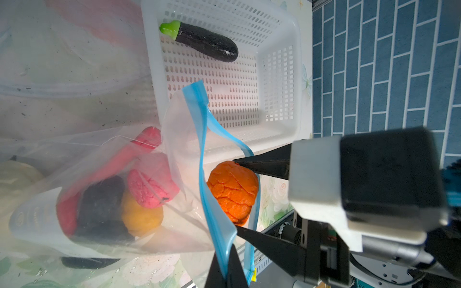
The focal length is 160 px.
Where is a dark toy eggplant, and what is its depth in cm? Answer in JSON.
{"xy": [204, 41], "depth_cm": 31.3}
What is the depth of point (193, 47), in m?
0.318
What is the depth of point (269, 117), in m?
0.471
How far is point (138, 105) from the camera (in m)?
0.292
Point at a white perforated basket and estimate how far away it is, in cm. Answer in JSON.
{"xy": [279, 74], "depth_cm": 42.0}
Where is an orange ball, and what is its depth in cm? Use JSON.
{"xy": [232, 192], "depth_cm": 14.4}
